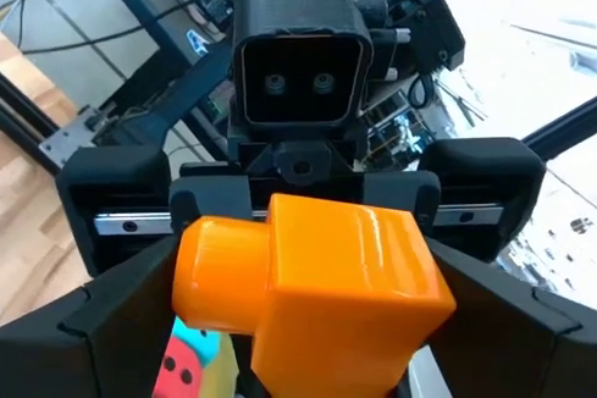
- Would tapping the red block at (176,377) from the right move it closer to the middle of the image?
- No.
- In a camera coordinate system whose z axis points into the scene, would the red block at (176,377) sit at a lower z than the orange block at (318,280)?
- No.
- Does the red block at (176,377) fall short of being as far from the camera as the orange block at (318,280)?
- No.
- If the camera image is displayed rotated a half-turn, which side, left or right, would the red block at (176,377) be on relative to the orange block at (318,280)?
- Right.
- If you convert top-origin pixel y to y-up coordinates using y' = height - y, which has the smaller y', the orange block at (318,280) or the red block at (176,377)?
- The red block.
